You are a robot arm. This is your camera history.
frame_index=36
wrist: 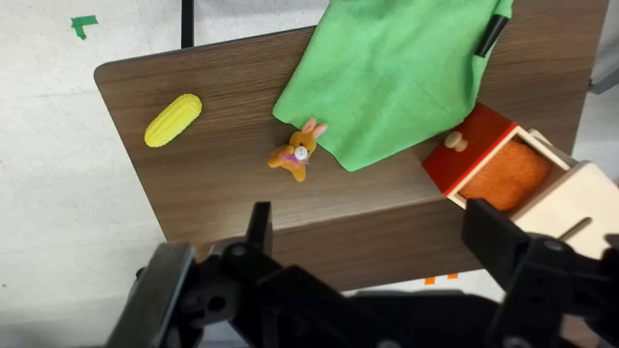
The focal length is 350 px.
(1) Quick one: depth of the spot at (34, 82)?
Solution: 109.3 cm.
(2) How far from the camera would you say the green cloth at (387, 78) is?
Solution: 44.0 cm.
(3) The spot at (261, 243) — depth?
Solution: 12.4 cm.
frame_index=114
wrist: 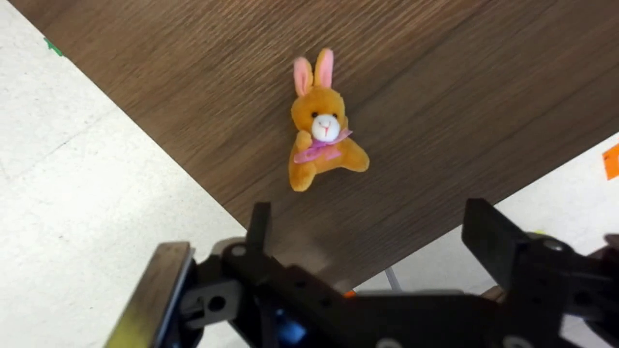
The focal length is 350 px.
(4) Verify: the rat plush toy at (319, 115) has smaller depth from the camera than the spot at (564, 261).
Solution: Nope.
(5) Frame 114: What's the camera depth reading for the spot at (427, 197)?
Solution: 29.3 cm.
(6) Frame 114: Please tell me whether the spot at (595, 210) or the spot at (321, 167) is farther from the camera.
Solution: The spot at (595, 210).
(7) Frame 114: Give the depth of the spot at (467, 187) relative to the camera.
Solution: 29.1 cm.
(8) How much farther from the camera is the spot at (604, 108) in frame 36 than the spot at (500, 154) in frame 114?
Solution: 92.9 cm.
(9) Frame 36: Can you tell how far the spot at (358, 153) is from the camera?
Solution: 48.3 cm.
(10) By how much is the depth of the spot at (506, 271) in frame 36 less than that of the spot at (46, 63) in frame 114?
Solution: 73.0 cm.
